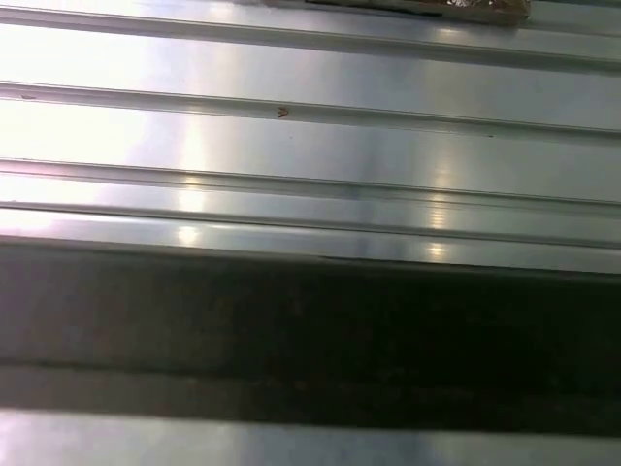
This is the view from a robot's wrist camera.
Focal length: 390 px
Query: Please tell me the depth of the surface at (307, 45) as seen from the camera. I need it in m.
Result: About 0.206 meters.
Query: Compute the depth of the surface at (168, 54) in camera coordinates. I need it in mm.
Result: Close to 202 millimeters.
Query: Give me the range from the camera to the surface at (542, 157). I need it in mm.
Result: The camera is 209 millimeters from the surface at (542, 157).
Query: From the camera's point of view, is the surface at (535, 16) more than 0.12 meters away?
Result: Yes
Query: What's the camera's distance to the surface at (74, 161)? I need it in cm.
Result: 19.8 centimeters from the camera.
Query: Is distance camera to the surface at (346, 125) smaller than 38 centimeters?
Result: Yes
